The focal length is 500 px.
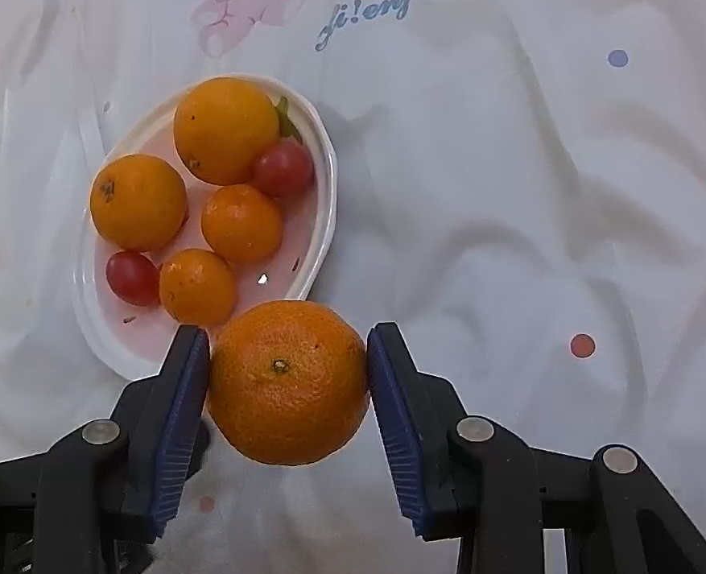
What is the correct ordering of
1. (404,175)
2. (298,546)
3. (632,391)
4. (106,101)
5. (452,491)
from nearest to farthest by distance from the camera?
(452,491) → (632,391) → (298,546) → (404,175) → (106,101)

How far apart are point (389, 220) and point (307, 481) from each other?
130mm

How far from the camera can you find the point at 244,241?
0.248 metres

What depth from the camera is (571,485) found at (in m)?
0.076

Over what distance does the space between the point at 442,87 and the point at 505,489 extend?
21.2 cm

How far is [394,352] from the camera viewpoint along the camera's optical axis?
0.109m

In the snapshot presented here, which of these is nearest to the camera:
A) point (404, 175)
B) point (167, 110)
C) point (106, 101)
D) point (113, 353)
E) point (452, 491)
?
point (452, 491)

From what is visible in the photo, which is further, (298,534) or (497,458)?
(298,534)

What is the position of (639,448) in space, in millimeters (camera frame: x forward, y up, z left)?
(158, -64, -108)

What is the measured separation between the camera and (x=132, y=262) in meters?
0.276

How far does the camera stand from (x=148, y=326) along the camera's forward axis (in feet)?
0.940

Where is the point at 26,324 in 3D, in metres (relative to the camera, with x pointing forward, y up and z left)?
(0.320, -0.037, 0.246)

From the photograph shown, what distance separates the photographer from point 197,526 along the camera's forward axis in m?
0.236

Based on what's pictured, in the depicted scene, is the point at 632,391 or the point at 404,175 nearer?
the point at 632,391

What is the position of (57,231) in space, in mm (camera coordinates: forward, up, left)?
(337, 38, 229)

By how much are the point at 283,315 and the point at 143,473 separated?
0.061 metres

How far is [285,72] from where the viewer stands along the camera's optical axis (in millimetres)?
288

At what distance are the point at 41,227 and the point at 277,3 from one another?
10.13 inches

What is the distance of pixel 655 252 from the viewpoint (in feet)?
0.576

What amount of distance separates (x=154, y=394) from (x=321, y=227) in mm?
158

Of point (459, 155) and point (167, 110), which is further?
point (167, 110)

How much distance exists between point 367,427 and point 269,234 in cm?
10.9

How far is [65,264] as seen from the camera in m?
0.325
